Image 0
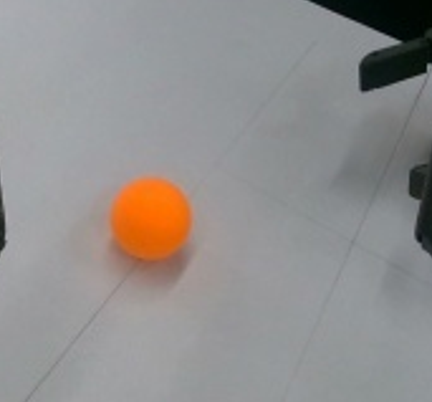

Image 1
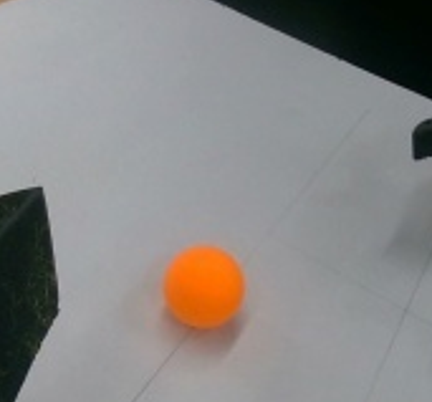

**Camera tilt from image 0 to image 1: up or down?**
Up

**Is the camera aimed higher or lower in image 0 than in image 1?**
Lower

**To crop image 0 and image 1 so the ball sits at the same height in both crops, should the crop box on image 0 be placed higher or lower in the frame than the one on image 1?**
Higher

